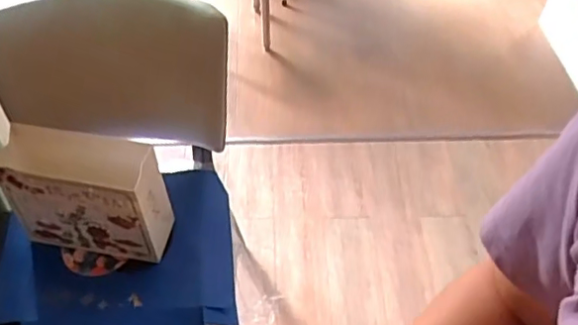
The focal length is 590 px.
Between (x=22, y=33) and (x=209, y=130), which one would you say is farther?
(x=209, y=130)

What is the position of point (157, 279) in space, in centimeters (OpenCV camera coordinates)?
(-23.3, 20.8, 103.0)

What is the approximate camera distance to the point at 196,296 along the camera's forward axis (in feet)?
3.280

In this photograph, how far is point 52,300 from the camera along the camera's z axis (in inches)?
39.67

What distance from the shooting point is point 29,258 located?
107.1 cm

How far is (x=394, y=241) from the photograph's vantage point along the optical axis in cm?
165.0

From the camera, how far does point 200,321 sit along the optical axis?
99.6 cm

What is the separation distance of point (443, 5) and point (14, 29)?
5.301 ft

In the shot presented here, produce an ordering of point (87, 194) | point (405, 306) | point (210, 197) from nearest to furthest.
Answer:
point (87, 194), point (210, 197), point (405, 306)

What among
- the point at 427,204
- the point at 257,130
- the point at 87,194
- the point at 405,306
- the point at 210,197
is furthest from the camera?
the point at 257,130

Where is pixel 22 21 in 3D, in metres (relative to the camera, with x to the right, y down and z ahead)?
(-0.461, -0.243, 1.002)

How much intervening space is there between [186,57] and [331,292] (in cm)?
77.7

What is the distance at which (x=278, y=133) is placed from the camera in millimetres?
2034

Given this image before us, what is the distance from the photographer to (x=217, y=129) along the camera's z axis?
45.38 inches

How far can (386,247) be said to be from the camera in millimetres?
1637

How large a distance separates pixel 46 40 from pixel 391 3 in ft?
4.899

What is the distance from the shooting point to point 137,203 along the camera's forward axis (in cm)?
92.6

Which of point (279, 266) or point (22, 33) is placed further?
point (279, 266)

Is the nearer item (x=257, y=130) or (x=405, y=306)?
(x=405, y=306)

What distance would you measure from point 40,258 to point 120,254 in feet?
0.516

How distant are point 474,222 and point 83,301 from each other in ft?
3.576

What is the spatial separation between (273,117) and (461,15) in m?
0.791

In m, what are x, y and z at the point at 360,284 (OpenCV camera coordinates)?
(0.190, 0.325, 1.562)
